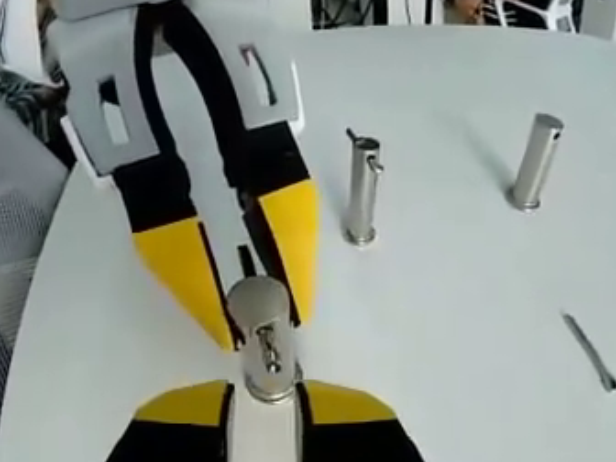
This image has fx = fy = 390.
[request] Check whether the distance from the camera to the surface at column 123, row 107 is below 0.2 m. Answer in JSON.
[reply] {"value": true}
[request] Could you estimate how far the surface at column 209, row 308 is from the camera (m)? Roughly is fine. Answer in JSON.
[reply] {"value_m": 0.12}
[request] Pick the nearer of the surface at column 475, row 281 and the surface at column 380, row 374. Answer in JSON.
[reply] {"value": "surface at column 380, row 374"}
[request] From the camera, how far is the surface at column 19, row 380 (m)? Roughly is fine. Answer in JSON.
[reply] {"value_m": 0.15}
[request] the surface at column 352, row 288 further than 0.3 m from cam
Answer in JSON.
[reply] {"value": false}
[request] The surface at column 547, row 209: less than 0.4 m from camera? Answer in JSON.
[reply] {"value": true}
